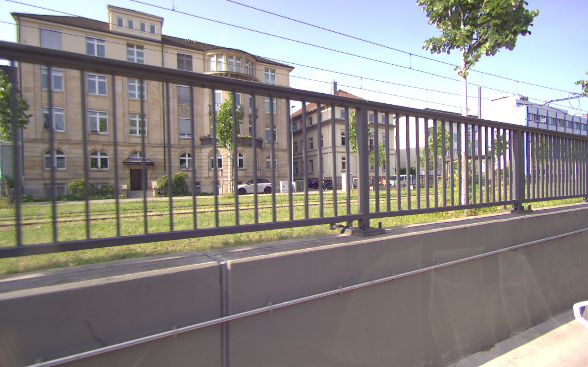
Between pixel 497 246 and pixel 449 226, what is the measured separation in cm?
73

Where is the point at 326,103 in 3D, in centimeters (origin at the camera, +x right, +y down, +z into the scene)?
(22, -58, 221)

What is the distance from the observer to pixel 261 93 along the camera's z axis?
1.92 meters

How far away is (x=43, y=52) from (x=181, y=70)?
58 cm

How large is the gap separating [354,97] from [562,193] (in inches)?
158

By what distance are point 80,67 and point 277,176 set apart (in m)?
39.1

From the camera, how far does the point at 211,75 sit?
1748 mm

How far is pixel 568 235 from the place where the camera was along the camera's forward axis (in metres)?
3.92

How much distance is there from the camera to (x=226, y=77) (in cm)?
178

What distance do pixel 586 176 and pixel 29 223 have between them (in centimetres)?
949

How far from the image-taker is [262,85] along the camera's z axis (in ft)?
6.16

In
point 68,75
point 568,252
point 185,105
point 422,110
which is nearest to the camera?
point 68,75

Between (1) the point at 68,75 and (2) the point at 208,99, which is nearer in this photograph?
(1) the point at 68,75

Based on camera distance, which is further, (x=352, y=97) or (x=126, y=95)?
(x=352, y=97)

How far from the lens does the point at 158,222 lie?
5473 mm

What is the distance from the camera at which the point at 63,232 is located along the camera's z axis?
15.4 feet

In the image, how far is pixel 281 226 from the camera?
4.77 m

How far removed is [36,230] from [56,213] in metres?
4.43

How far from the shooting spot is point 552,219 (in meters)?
3.63

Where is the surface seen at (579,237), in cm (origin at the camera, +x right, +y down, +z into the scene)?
(385, 68, 410)

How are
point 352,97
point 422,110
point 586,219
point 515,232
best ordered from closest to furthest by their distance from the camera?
point 352,97
point 422,110
point 515,232
point 586,219

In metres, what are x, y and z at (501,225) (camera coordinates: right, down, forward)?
(2.07, 0.39, 3.05)

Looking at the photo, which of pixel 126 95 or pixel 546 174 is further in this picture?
pixel 546 174
